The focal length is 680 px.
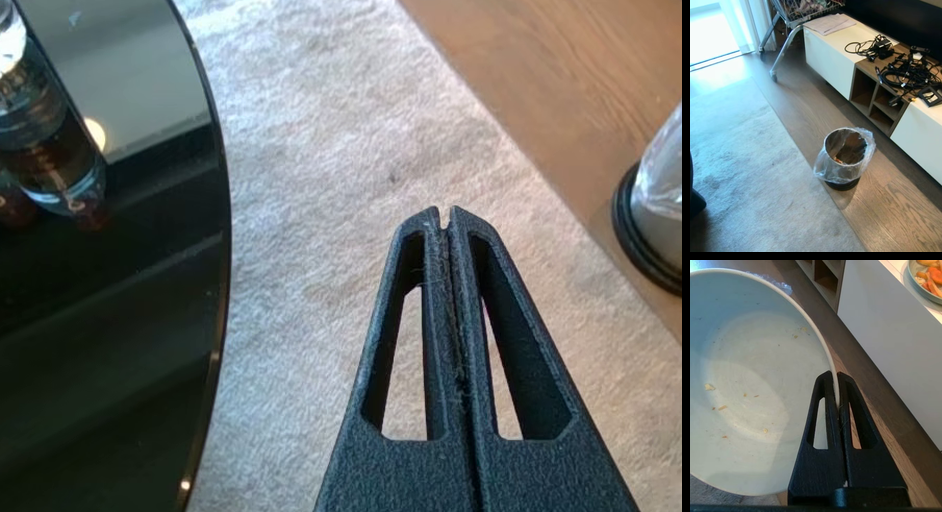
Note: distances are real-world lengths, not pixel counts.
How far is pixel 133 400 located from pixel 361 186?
61.8cm

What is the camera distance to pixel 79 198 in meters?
0.393

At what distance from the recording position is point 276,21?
106.8 centimetres

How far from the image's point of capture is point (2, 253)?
0.380 meters

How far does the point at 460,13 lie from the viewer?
42.56 inches

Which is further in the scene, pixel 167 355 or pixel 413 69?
pixel 413 69

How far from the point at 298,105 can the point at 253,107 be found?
0.209ft

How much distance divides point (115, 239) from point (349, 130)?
621 millimetres

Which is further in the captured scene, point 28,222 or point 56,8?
point 56,8

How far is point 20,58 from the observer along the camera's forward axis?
0.433 meters

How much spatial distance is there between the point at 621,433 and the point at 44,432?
0.633m

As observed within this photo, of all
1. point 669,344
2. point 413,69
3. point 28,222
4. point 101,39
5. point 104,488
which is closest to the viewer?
point 104,488

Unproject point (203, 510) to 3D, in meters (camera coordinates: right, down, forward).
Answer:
(-0.145, 0.269, 0.722)

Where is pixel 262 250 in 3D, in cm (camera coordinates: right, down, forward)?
(-9.9, -0.5, 87.3)

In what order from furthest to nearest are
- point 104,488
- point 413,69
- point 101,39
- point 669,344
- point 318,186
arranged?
1. point 413,69
2. point 318,186
3. point 669,344
4. point 101,39
5. point 104,488

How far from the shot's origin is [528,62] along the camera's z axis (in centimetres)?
103.1

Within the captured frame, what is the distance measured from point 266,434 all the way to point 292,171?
356 mm

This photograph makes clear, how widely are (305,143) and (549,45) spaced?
42.4 centimetres

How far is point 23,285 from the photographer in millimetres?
370

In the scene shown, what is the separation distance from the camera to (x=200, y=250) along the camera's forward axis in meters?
0.371

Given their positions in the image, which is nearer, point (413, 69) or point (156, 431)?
point (156, 431)

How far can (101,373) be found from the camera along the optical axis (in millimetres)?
343

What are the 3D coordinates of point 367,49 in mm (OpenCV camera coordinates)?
(40, -312, 1038)
